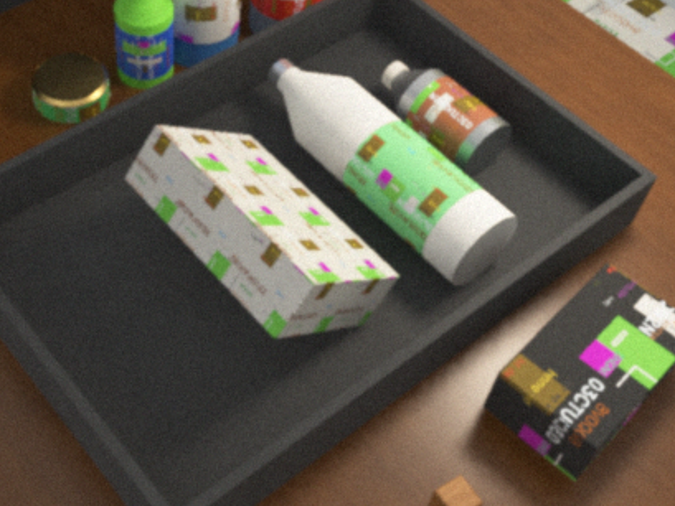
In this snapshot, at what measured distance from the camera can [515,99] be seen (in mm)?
1159

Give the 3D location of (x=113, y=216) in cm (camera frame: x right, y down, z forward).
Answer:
(-23.1, -3.7, 105.8)

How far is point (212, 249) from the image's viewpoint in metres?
0.922

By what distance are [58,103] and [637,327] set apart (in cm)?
62.6

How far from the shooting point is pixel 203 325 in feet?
3.262

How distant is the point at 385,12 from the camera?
125.0 cm

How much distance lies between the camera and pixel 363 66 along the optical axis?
1233 millimetres

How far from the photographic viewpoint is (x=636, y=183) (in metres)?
1.071

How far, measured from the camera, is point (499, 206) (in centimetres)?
101.9

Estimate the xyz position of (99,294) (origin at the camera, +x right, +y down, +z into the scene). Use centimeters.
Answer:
(-23.1, 4.0, 100.0)

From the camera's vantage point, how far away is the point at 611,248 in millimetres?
1115

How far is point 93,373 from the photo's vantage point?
0.949 m

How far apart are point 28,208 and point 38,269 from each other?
0.078m

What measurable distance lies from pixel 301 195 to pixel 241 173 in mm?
73

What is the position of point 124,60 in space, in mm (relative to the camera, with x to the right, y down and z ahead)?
(-238, -217, 1148)
